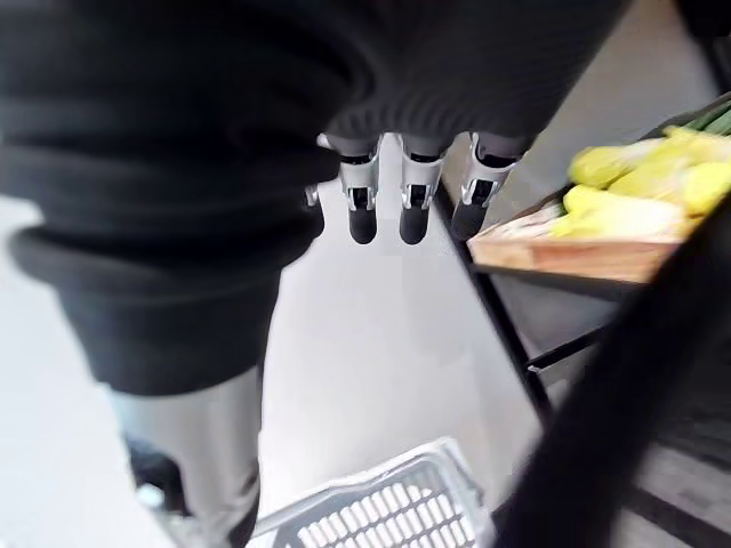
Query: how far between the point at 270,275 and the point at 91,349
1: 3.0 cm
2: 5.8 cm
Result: 1
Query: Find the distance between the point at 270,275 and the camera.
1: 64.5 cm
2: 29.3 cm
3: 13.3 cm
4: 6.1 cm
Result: 4
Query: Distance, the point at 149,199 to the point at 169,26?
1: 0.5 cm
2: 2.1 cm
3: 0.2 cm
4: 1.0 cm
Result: 2
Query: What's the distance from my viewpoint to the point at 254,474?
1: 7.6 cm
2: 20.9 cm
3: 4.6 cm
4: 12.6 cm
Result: 1
